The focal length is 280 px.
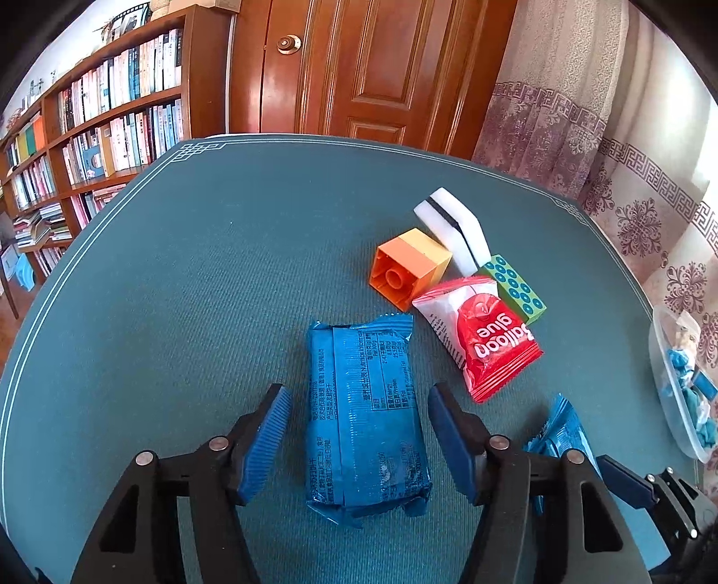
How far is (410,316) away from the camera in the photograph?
0.144 metres

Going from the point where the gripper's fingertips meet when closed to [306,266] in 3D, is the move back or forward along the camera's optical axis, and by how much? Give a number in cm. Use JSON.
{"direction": "forward", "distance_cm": 5.2}

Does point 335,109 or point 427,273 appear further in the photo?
point 335,109

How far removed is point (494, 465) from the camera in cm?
6.6

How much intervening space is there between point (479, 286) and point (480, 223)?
0.454 ft

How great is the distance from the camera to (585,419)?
136mm

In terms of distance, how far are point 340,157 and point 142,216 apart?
240 millimetres

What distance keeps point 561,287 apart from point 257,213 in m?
0.294

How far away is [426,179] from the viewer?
0.990 ft

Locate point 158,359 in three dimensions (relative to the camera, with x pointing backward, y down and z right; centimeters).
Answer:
(-12.4, 2.4, -11.4)

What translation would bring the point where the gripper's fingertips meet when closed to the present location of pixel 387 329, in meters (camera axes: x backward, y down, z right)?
(-0.007, -0.028, 0.013)

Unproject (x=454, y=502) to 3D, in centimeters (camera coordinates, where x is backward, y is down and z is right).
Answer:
(-10.4, 8.8, 4.4)

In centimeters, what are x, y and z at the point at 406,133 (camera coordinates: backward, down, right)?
(-75.1, -59.3, 14.7)

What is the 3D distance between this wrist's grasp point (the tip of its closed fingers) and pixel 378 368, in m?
0.016

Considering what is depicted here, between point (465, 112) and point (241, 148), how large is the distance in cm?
76.0

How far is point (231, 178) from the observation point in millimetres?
250

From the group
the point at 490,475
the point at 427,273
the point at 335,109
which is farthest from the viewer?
the point at 335,109

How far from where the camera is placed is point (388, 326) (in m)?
0.139

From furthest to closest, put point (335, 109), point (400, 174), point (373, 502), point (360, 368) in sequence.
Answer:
point (335, 109)
point (400, 174)
point (360, 368)
point (373, 502)

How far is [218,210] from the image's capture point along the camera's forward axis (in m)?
0.212

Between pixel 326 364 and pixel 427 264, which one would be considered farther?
pixel 427 264

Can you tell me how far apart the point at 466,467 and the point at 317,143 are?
40.4cm

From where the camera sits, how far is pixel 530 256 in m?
0.241

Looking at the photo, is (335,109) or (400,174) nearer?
(400,174)

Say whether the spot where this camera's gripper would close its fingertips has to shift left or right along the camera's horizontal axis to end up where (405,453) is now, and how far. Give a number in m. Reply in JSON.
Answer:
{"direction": "right", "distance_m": 0.018}

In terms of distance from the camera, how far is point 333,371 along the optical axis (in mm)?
121
